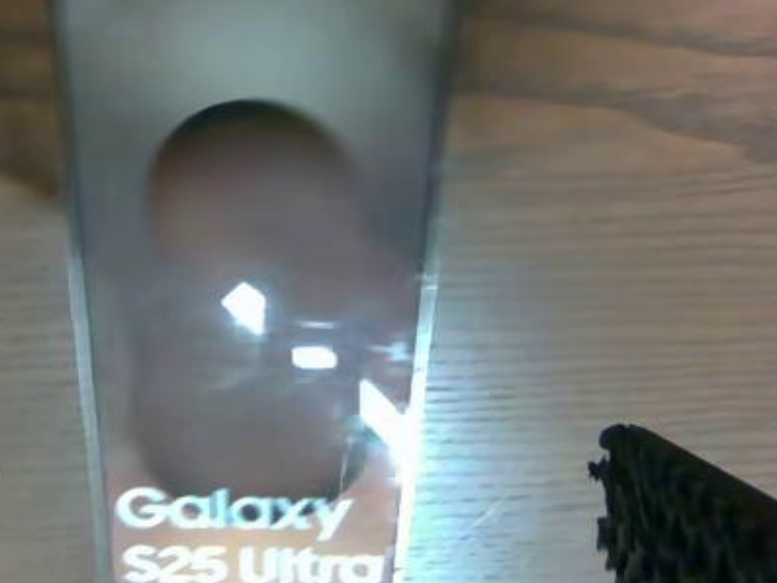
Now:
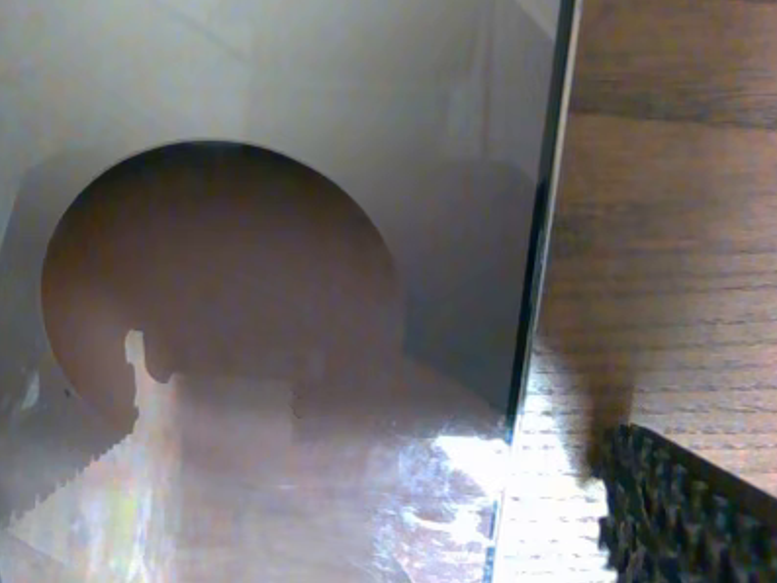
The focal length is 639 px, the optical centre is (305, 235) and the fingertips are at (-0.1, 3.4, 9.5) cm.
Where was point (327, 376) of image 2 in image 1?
[317, 242]
